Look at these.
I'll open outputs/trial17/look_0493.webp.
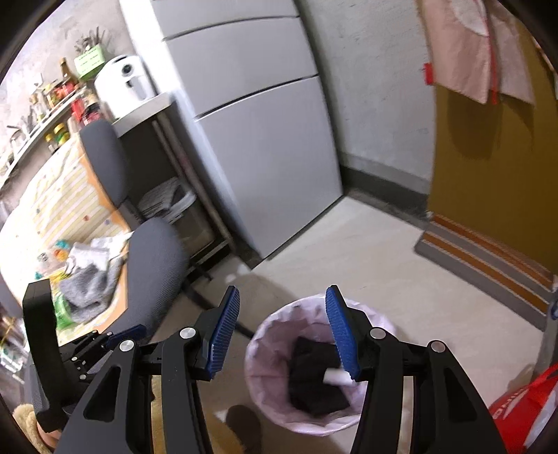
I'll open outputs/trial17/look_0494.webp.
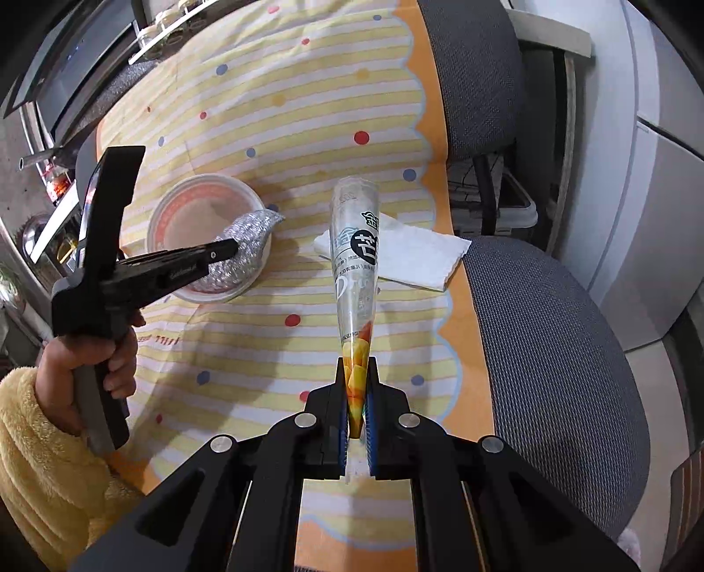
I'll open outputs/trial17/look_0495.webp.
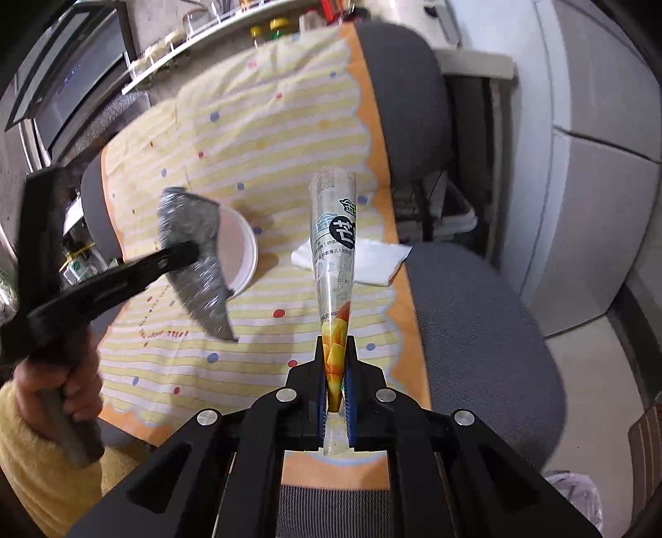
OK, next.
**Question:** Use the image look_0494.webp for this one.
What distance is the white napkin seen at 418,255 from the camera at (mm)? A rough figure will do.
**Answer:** 262 mm

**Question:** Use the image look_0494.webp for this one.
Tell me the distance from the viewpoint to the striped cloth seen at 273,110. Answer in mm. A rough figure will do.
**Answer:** 226 mm

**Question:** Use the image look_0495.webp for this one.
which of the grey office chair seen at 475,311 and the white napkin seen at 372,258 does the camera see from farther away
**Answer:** The white napkin

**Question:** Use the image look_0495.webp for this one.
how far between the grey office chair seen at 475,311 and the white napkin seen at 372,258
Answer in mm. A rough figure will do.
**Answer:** 155 mm

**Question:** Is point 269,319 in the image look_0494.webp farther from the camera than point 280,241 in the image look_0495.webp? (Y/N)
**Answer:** N

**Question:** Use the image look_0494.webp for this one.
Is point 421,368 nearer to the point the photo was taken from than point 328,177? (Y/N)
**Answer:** Y

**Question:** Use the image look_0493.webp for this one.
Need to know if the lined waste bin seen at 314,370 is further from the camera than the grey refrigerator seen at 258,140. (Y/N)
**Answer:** N

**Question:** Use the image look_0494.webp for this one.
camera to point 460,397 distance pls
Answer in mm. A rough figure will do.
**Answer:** 158 mm

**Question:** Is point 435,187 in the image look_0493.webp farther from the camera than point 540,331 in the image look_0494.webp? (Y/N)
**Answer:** Y

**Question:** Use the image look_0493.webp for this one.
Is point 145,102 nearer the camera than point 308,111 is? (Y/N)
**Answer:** Y

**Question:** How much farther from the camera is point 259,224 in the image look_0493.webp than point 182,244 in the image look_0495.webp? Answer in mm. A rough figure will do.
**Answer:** 630 mm

